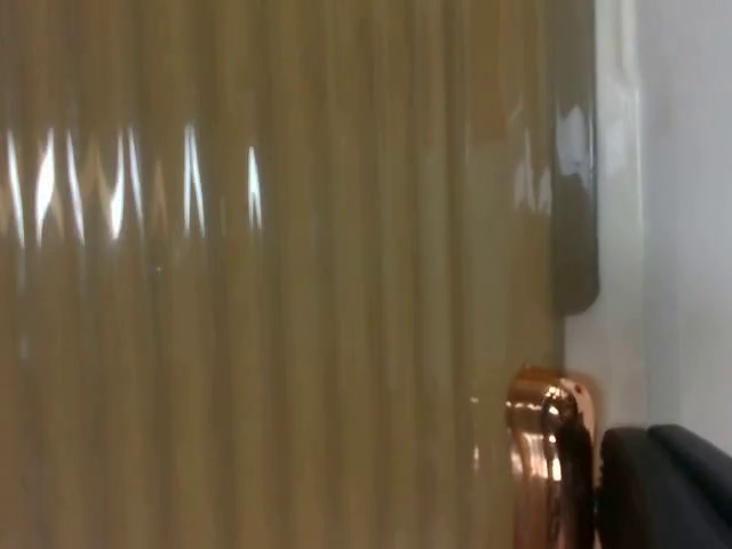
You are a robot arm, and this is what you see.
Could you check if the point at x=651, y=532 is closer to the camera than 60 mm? No.
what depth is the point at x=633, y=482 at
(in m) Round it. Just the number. 0.10
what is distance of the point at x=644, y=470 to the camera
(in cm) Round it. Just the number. 10
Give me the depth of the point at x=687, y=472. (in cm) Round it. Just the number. 10
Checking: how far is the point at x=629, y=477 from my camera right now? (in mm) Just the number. 102
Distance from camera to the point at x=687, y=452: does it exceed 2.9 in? Yes.
